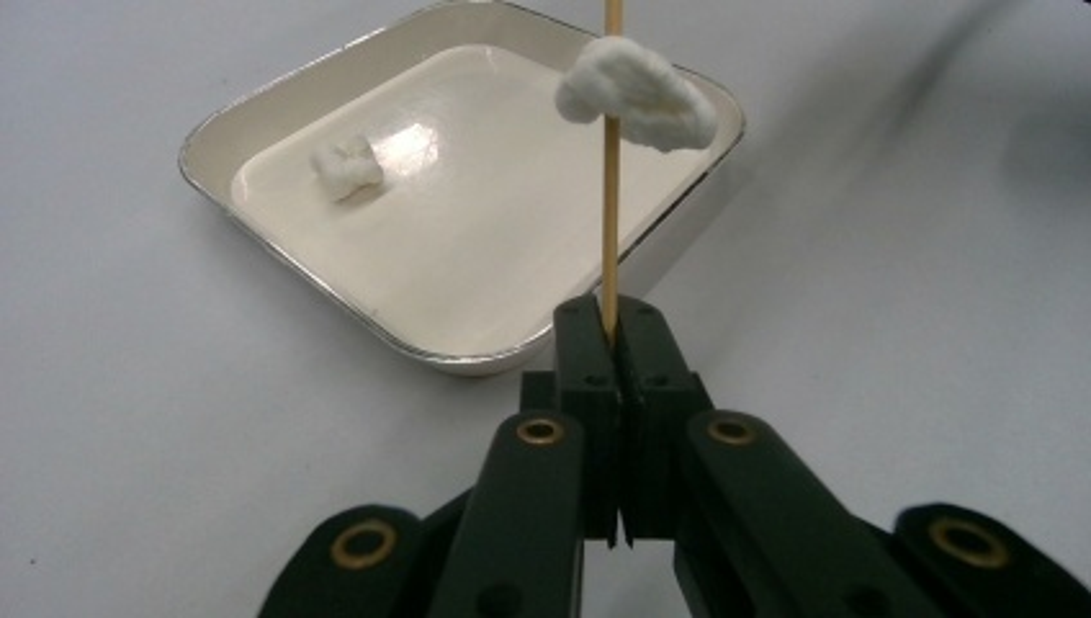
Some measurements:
Check whether the width of the white marshmallow located at (343, 160) is under 0.049 meters.
1: Yes 2: No
1
